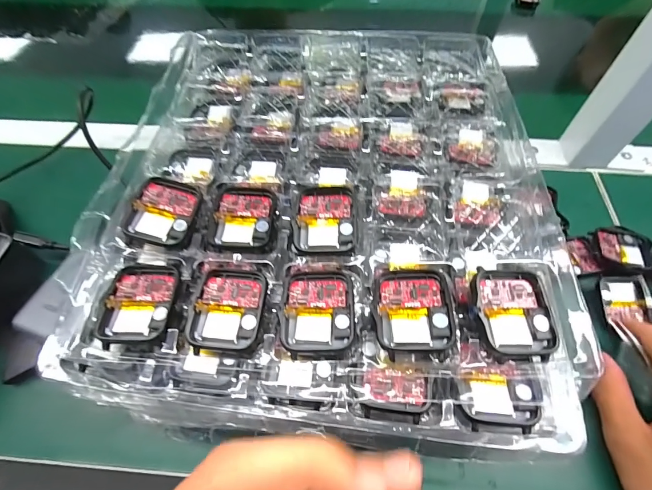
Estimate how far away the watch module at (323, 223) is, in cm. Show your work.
Edges: (323, 187), (323, 252)
True size: about 3.9 cm
Apparent size = 252 - 187 = 65 px
Focal length: about 340 px
Depth = focal length * true size / apparent size = 340 * 3.9 / 65 = 20.4 cm
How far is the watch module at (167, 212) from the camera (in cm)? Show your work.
Edges: (174, 182), (154, 244)
True size: about 4.0 cm
Apparent size = sqrt((174 - 154)^2 + (244 - 182)^2) = 65 px
Depth = focal length * true size / apparent size = 340 * 4.0 / 65 = 20.9 cm
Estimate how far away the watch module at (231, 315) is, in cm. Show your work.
Edges: (189, 315), (261, 315)
True size: about 3.8 cm
Apparent size = 261 - 189 = 72 px
Depth = focal length * true size / apparent size = 340 * 3.8 / 72 = 17.9 cm
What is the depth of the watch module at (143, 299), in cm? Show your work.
Edges: (99, 337), (177, 271)
True size: about 5.5 cm
Apparent size = sqrt((177 - 99)^2 + (337 - 271)^2) = 102 px
Depth = focal length * true size / apparent size = 340 * 5.5 / 102 = 18.3 cm
